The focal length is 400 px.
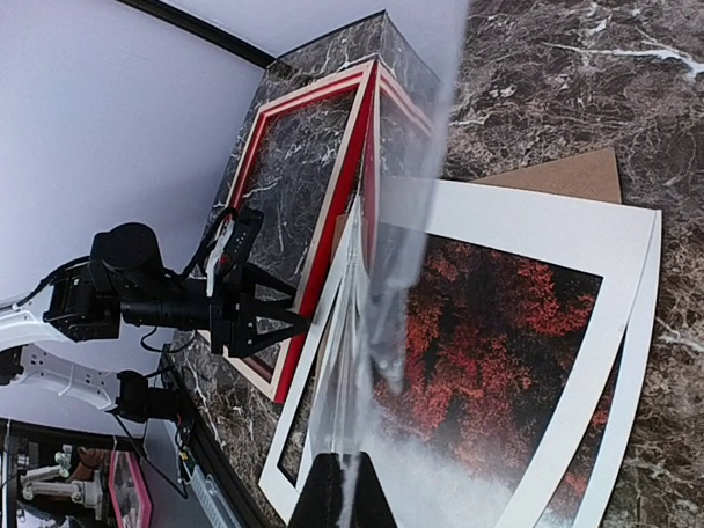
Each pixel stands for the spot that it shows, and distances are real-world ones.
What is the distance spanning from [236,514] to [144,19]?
96.2cm

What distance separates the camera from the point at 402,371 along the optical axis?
0.33m

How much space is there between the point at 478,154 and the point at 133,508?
1.11 m

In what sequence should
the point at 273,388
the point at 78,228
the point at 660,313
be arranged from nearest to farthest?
1. the point at 660,313
2. the point at 273,388
3. the point at 78,228

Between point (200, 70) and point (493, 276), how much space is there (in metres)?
0.81

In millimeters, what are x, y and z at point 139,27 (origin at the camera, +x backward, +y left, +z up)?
(-673, 459, 519)

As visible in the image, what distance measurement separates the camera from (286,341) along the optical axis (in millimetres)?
449

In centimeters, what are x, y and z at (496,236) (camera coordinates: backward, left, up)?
(-29.4, -11.2, 2.1)

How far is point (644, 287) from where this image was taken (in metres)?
0.20

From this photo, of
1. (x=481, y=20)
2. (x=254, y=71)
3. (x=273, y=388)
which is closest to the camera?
(x=481, y=20)

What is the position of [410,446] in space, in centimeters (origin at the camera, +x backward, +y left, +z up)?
(-30.2, -4.9, -15.0)

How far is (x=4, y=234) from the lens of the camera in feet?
1.93

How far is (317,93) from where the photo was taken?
0.57 meters

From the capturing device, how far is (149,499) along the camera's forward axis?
74.7cm

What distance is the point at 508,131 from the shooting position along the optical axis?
31.0 cm

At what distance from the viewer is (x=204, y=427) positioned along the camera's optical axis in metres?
0.60

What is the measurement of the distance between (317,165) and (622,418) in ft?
1.50

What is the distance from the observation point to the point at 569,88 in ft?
0.89

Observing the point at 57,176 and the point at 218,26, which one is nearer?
the point at 57,176

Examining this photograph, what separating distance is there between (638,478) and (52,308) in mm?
532

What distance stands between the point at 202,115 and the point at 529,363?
83.0cm

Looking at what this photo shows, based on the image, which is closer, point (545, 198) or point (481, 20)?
point (545, 198)

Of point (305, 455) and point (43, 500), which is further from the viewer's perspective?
point (43, 500)
